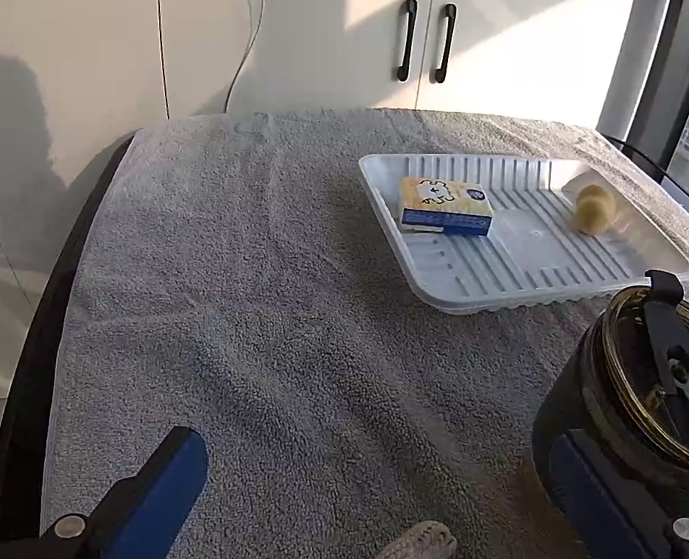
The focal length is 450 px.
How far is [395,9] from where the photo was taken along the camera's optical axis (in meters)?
0.557

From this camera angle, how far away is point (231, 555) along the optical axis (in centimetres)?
17.1

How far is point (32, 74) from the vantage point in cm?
49.1

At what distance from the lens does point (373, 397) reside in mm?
236

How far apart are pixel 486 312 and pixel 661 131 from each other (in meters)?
0.720

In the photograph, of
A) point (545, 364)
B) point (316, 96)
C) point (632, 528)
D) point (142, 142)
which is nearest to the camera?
point (632, 528)

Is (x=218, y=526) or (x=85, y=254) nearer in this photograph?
(x=218, y=526)

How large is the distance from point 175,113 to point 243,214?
0.347 metres

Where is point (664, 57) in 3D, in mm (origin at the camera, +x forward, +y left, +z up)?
(584, -569, 421)

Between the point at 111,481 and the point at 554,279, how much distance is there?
333 mm

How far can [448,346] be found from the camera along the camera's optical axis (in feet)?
0.897

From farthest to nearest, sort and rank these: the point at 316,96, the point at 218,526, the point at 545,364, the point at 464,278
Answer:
the point at 316,96
the point at 464,278
the point at 545,364
the point at 218,526

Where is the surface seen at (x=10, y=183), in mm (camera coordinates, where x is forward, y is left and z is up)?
(590, 569, 172)

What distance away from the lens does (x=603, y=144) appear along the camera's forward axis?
586 mm

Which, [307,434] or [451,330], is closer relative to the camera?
[307,434]

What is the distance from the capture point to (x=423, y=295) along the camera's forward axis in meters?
0.260

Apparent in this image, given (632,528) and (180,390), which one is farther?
(180,390)

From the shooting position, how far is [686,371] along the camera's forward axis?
132 millimetres

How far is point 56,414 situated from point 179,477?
185 mm

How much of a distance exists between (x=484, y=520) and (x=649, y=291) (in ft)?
0.431

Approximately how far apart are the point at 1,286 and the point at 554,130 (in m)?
1.042

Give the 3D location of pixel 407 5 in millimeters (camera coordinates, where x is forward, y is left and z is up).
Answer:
(552, -82, 396)

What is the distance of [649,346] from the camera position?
13.8 cm
